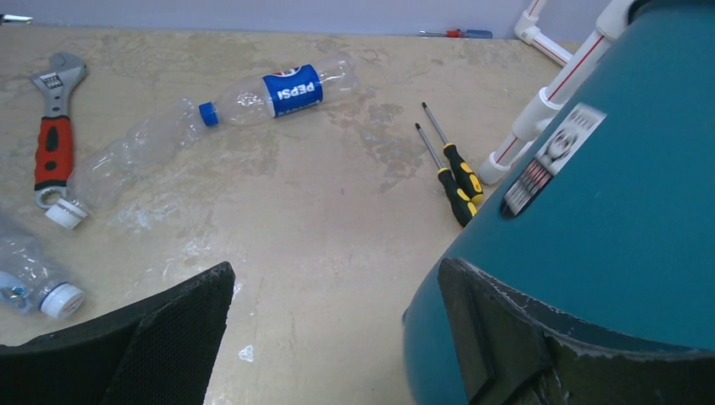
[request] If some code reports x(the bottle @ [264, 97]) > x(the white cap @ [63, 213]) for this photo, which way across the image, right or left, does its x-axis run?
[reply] Right
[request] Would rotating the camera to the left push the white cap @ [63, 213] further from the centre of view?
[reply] No
